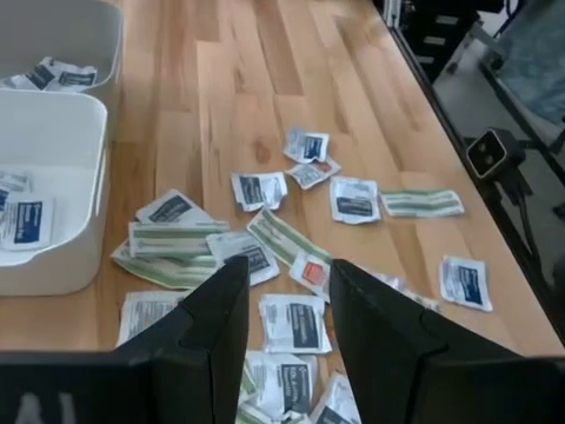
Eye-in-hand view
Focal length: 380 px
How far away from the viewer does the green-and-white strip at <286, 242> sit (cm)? approximately 34.4 cm
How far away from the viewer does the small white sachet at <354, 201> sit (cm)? approximately 38.8 cm
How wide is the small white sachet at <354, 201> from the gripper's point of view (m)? approximately 0.049 m
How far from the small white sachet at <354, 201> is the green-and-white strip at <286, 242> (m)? approximately 0.092 m
